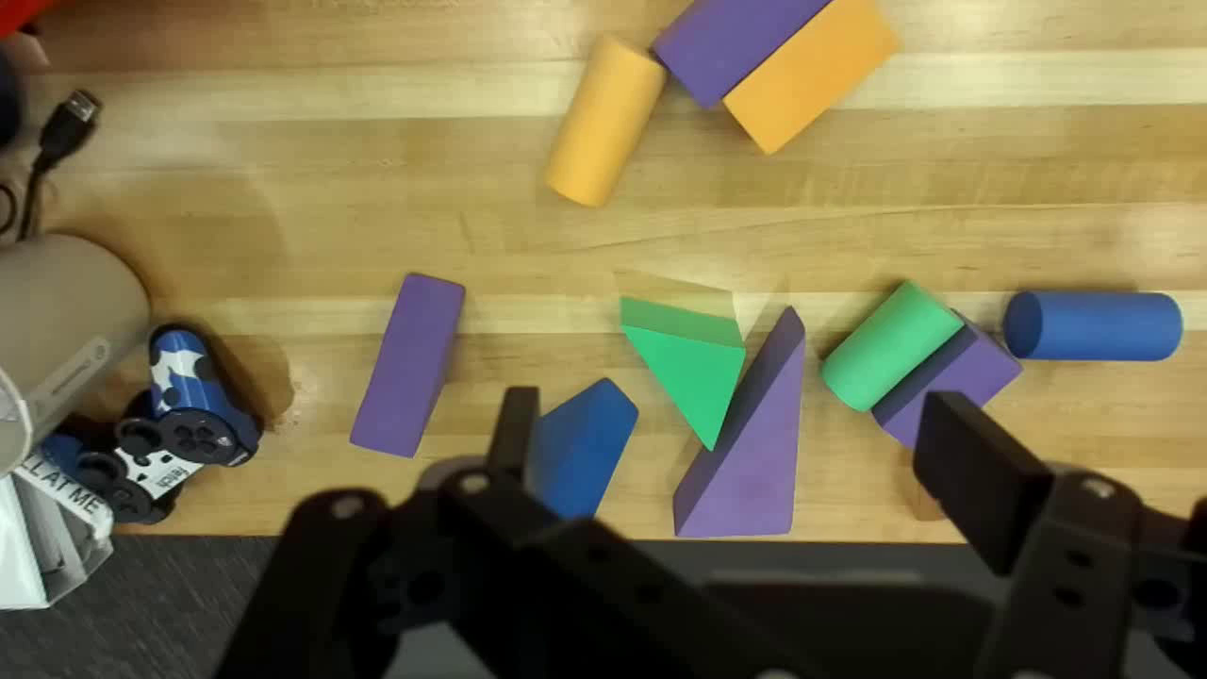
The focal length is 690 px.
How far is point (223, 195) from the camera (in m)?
0.39
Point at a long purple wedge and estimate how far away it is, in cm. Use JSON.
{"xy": [750, 453], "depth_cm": 41.9}
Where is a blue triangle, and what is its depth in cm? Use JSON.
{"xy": [586, 443], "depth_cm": 41.2}
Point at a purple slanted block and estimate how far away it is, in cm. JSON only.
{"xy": [408, 367], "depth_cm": 39.5}
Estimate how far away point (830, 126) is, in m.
0.37
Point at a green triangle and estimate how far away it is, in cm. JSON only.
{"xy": [693, 362], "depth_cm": 39.3}
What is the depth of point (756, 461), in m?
0.42
